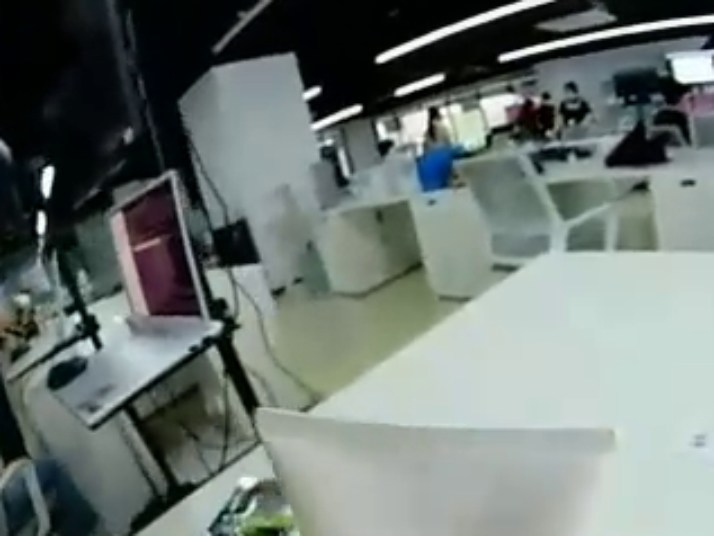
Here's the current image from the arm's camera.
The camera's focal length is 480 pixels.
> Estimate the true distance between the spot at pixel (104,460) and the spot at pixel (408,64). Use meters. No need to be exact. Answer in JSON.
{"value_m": 5.3}
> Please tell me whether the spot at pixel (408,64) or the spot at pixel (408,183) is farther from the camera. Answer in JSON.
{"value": "spot at pixel (408,64)"}
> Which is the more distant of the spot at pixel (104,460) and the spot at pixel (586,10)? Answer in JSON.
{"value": "spot at pixel (586,10)"}
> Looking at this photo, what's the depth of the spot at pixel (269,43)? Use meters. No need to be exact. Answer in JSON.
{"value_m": 4.6}
